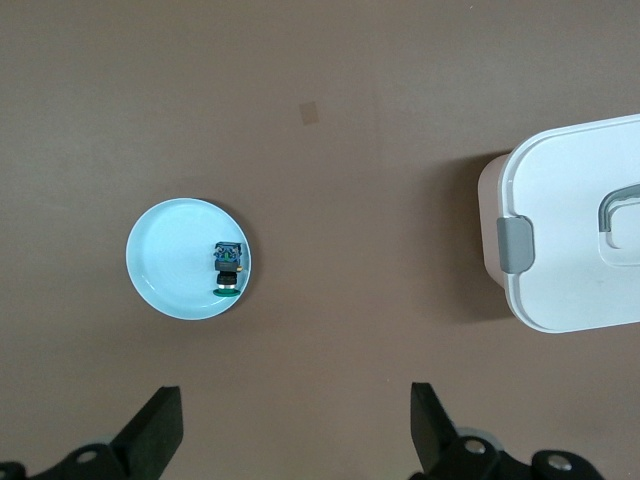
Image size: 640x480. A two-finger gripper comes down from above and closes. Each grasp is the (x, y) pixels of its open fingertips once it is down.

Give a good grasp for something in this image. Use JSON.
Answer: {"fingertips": [[210, 274], [245, 302]]}

